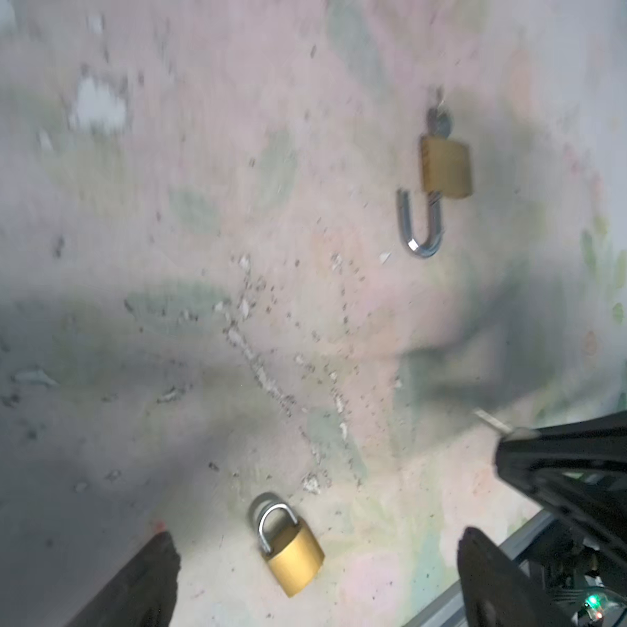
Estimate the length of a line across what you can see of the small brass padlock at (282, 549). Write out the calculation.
True size ≈ 2.1 cm
Endpoints: (265, 559), (312, 533)
Size in the image = √((312 − 265)² + (559 − 533)²) = 54 px
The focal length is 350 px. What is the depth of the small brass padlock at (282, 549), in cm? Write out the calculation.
Depth = focal length × true size ÷ size in the image = 350 × 2.1 ÷ 54 = 13.6 cm
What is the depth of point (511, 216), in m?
0.255
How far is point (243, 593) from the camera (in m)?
0.139
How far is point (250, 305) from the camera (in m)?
0.141
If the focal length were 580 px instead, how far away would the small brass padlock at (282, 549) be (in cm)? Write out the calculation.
Depth = focal length × true size ÷ size in the image = 580 × 2.1 ÷ 54 = 22.6 cm
